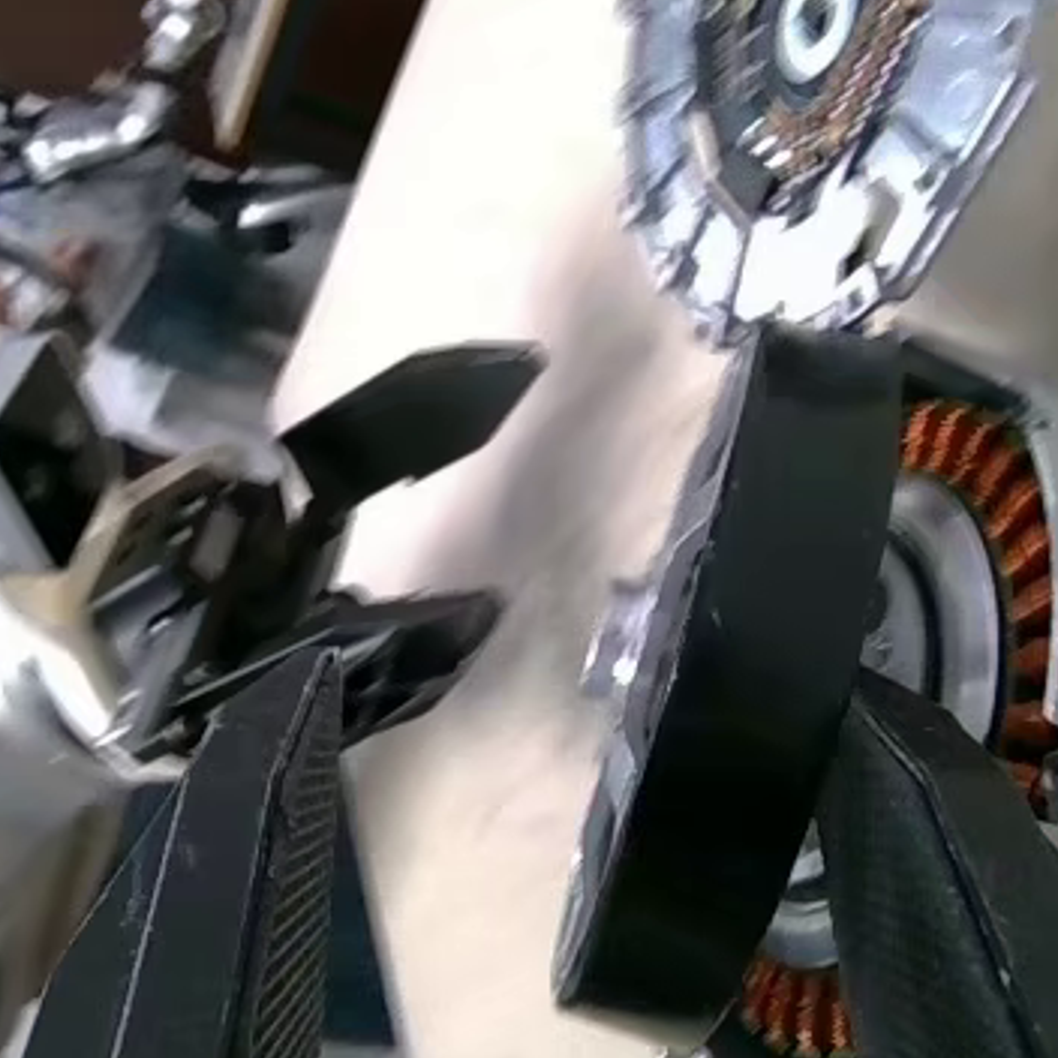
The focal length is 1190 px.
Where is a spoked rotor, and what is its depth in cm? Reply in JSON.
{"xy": [737, 671], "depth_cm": 8.4}
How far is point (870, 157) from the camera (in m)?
0.150
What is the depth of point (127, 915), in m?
0.069
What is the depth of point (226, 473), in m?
0.283
